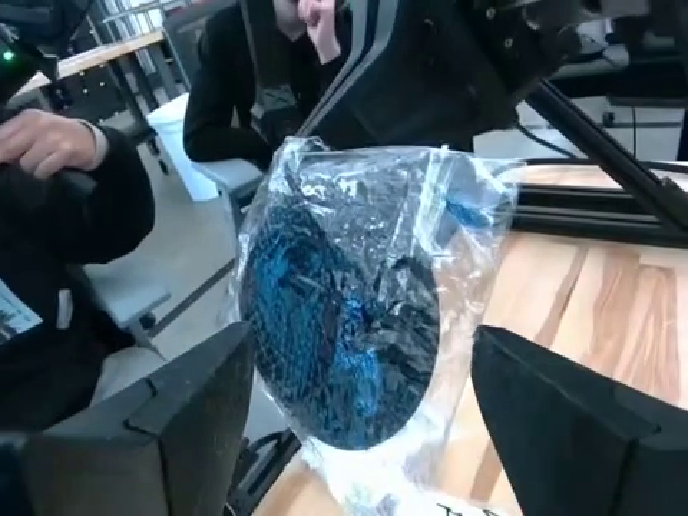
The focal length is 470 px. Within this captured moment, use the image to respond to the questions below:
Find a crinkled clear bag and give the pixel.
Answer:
[354, 316]

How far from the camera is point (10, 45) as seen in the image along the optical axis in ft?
1.768

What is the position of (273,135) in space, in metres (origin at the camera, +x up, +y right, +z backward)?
(0.174, -0.102, -0.658)

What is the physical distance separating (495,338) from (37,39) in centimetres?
68.8

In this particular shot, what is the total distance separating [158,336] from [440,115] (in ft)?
6.588

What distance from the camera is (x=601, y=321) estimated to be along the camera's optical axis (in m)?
0.404

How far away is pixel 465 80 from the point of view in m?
0.151

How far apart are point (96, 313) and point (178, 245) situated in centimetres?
185.9

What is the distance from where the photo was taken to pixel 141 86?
3067mm

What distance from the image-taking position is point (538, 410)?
0.264ft

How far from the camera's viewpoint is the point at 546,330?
410 millimetres

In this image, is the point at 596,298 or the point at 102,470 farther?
the point at 596,298

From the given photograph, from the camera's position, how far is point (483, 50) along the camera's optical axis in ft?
0.472

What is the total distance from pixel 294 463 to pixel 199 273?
2052 millimetres

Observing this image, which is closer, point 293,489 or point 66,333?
point 293,489

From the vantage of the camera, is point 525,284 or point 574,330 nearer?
point 574,330

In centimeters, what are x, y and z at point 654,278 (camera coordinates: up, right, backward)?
(-1.9, 27.7, -43.0)

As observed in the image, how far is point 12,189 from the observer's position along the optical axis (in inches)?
26.47
